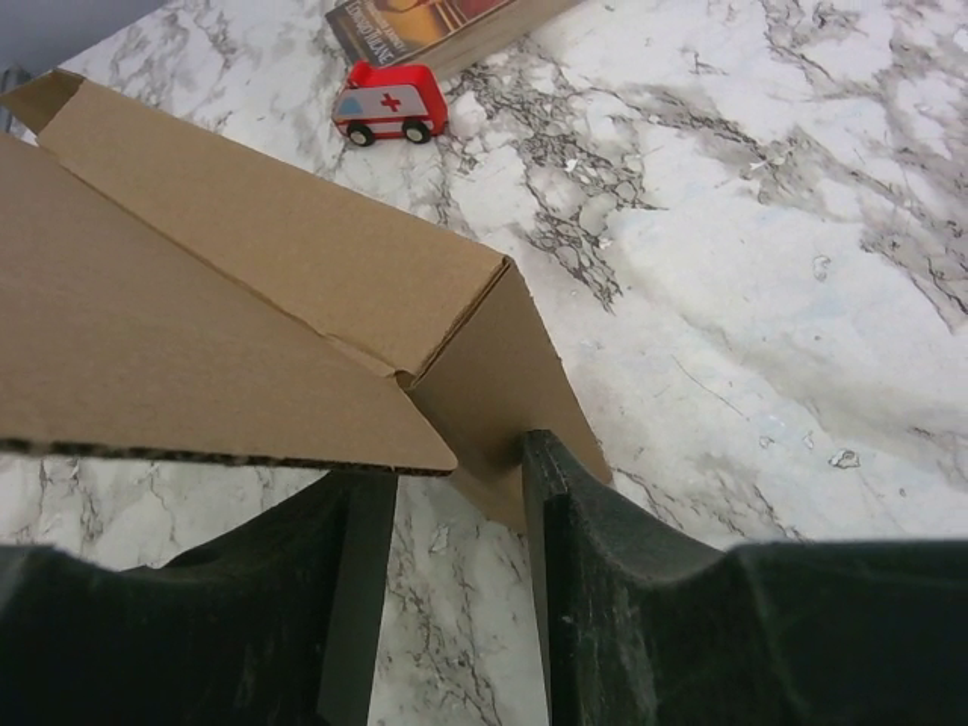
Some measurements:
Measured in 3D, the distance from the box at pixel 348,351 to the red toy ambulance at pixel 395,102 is ten inches.
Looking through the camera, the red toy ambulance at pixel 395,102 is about thirteen inches away.
